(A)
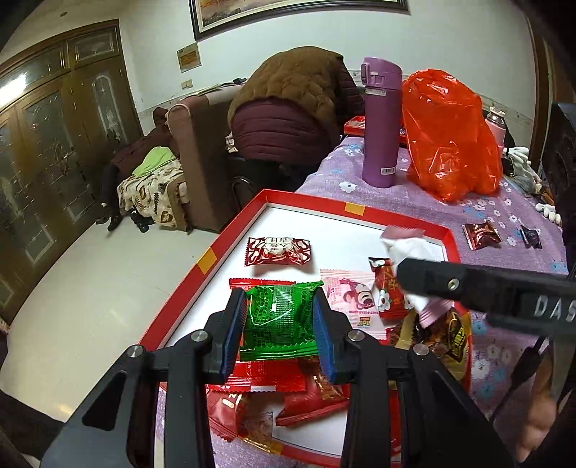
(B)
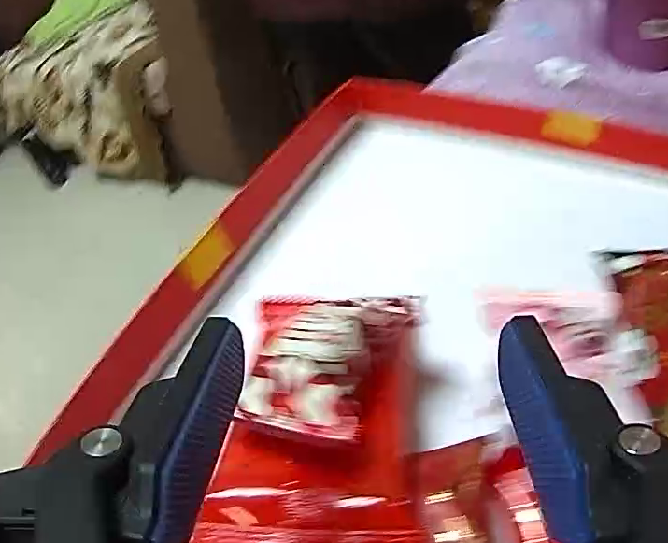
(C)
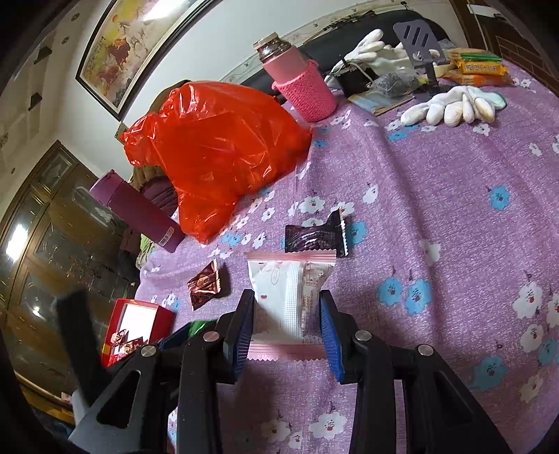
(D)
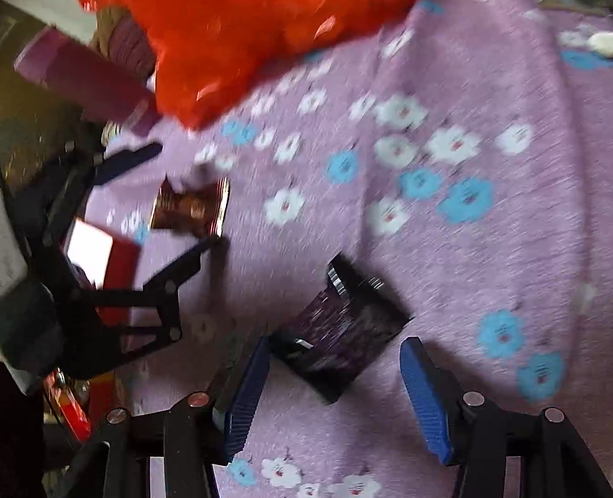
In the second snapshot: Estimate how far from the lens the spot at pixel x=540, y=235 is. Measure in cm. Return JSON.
{"estimate_cm": 23.6}
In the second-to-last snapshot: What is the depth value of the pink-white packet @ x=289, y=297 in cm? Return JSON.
{"estimate_cm": 11.6}
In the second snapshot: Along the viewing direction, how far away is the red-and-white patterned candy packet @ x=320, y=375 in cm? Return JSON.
{"estimate_cm": 15.7}
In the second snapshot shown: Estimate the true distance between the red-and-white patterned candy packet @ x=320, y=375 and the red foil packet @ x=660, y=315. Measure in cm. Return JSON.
{"estimate_cm": 11.7}
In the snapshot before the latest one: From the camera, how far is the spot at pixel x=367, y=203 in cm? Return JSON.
{"estimate_cm": 18.5}
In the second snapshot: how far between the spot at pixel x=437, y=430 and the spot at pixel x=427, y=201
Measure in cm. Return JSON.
{"estimate_cm": 11.3}
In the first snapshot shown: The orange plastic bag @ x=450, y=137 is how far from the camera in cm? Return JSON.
{"estimate_cm": 26.5}
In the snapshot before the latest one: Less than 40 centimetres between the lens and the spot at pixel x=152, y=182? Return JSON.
{"estimate": false}
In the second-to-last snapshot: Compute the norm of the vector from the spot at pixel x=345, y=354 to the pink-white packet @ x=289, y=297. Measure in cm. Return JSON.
{"estimate_cm": 5.2}
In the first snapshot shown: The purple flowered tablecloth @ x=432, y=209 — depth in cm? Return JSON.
{"estimate_cm": 25.8}
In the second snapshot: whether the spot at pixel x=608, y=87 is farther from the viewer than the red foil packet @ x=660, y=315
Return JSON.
{"estimate": true}
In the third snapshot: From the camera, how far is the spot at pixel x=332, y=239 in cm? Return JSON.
{"estimate_cm": 17.4}
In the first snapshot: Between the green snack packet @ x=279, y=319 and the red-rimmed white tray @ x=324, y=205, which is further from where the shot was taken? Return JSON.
{"estimate": "red-rimmed white tray"}
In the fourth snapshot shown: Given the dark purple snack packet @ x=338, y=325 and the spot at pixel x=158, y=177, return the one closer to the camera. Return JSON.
{"estimate": "dark purple snack packet @ x=338, y=325"}
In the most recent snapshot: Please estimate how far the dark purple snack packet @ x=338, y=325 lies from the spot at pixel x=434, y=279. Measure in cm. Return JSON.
{"estimate_cm": 4.7}
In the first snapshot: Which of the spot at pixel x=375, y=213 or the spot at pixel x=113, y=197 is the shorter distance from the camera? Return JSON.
{"estimate": "spot at pixel x=375, y=213"}
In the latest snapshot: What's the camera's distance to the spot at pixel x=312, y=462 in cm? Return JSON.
{"estimate_cm": 12.4}
